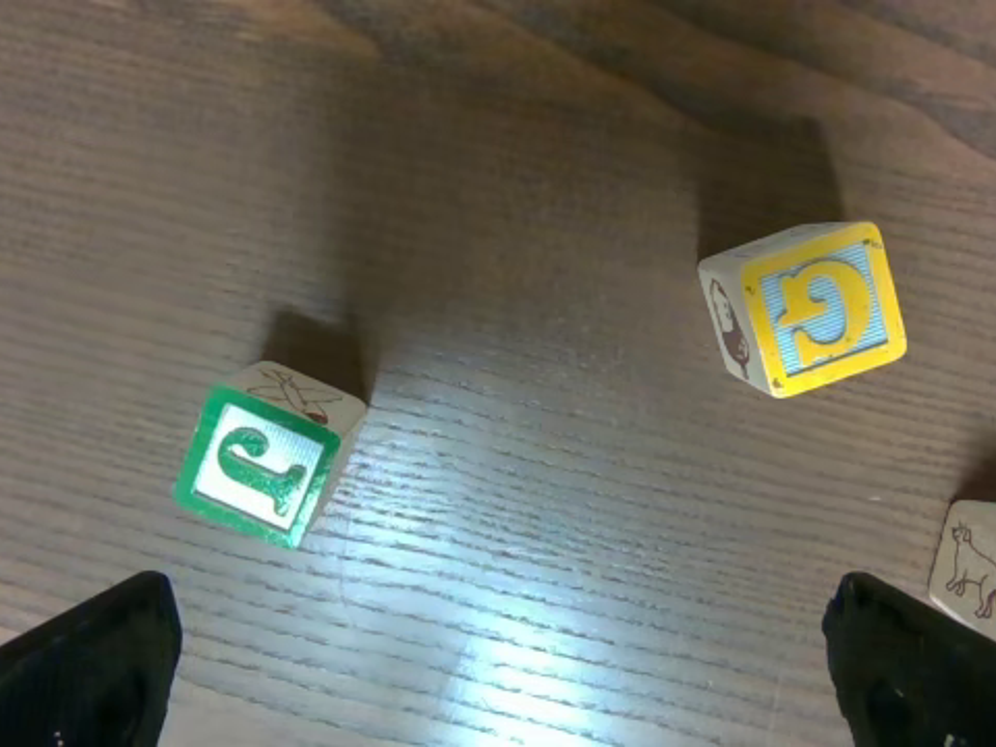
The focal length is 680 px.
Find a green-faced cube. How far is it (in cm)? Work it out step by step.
Pixel: (277, 428)
Endpoints: (237, 530), (299, 374)
Size in the image = sqrt((299 - 237)^2 + (530 - 374)^2) = 168 px
Physical size ≈ 3.9 cm
Depth = focal length * physical size / size in the image = 680 * 3.9 / 168 = 15.8 cm
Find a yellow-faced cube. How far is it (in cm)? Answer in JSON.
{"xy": [797, 287], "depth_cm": 13.8}
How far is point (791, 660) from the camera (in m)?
0.186
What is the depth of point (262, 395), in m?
0.147
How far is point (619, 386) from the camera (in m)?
0.173
